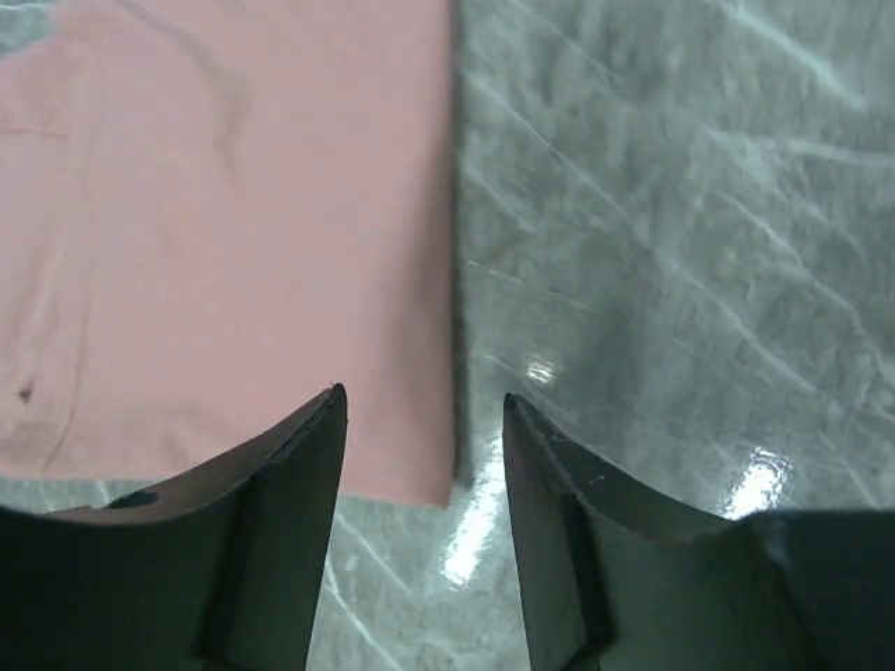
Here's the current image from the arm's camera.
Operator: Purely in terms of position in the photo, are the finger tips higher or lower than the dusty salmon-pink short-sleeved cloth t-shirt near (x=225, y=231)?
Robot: lower
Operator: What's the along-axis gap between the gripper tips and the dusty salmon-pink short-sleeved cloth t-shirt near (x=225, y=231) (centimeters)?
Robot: 12.0
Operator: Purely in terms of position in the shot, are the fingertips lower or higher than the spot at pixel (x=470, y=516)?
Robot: higher
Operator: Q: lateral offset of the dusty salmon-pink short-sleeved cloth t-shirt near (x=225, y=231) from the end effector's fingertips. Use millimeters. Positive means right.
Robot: -99
